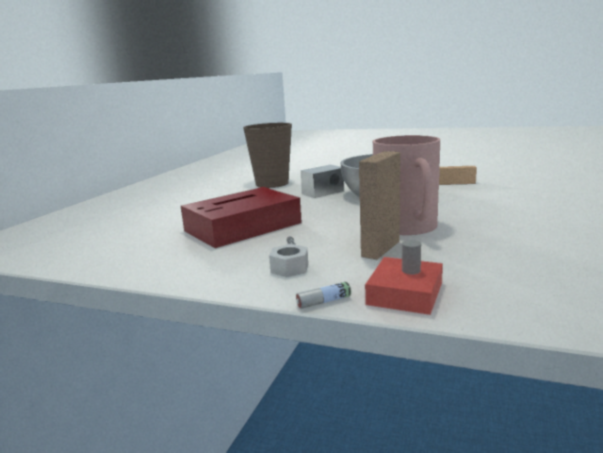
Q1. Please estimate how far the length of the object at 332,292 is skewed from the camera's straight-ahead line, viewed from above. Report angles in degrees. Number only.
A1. 69

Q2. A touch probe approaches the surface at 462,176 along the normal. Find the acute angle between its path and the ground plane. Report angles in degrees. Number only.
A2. 0

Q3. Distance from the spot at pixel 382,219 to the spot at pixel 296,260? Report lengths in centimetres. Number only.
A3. 11

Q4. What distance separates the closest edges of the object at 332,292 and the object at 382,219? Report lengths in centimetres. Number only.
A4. 8

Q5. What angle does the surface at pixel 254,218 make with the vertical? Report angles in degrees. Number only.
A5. 0

